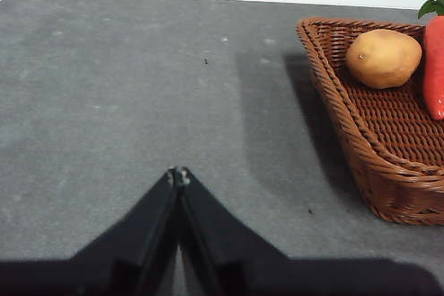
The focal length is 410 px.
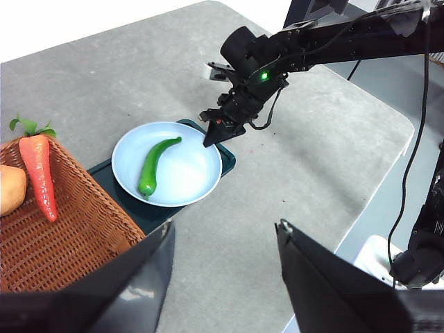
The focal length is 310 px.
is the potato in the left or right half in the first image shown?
Right

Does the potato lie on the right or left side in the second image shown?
Left

